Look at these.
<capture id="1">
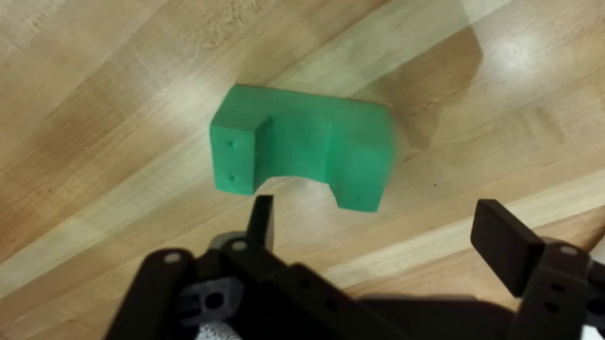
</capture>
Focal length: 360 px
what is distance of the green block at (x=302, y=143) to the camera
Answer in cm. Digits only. 16.5
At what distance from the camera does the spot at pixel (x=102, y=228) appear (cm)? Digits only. 25.6
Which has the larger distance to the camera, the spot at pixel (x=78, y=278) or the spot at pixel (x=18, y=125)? spot at pixel (x=78, y=278)
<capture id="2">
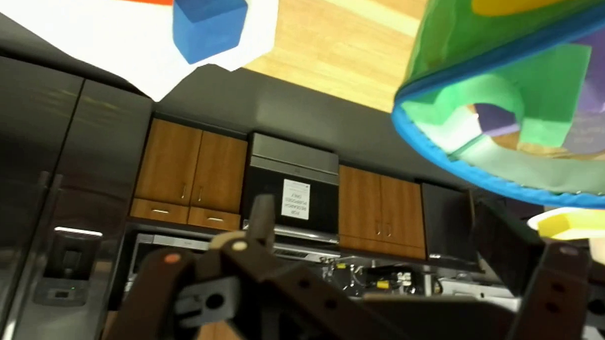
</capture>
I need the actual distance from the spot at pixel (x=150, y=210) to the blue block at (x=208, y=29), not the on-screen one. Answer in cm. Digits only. 215.4
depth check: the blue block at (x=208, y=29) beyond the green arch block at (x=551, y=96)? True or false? True.
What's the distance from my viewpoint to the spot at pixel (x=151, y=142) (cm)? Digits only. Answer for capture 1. 20.5
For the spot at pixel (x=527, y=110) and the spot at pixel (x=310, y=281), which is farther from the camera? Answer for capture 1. spot at pixel (x=527, y=110)
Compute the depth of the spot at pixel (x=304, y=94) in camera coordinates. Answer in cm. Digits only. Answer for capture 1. 17.2
